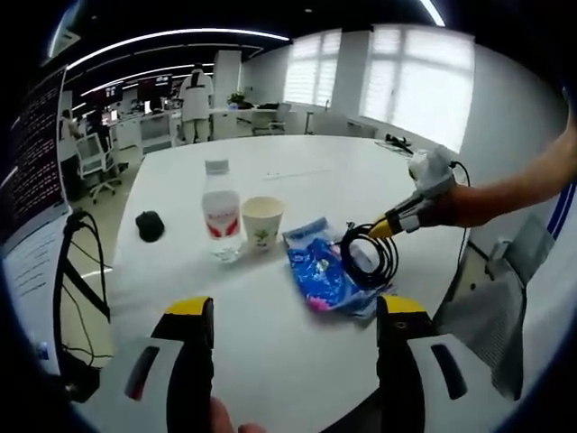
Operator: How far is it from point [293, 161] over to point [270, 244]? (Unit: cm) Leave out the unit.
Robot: 52.2
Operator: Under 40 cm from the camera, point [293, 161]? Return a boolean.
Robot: false
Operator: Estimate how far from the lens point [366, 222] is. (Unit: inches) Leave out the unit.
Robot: 18.3
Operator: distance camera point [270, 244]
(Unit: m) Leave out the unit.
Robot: 0.341
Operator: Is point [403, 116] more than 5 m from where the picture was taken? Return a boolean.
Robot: false
